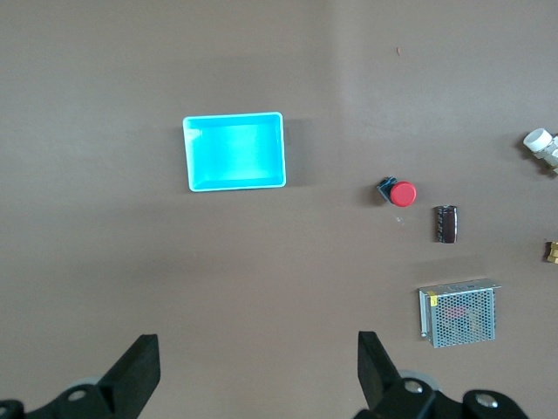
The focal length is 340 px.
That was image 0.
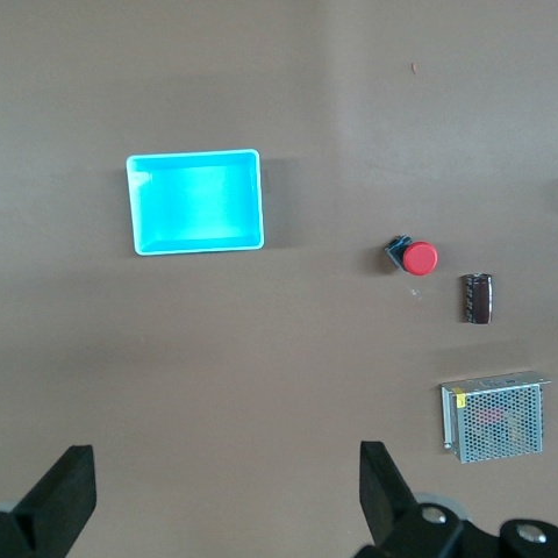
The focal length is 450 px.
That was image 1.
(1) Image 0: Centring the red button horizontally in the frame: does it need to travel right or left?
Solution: left
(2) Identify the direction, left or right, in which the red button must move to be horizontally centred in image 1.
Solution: left
